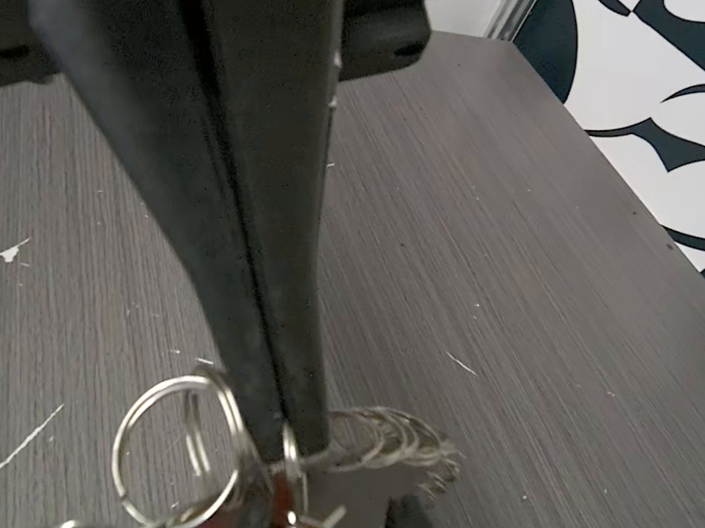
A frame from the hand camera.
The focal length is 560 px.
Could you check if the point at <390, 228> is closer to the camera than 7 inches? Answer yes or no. no
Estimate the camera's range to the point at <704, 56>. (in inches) 23.1
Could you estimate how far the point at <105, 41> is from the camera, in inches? 3.0
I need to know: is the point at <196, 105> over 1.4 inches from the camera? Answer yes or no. yes
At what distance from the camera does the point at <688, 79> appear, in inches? 23.7
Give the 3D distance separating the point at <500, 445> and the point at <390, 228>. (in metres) 0.169
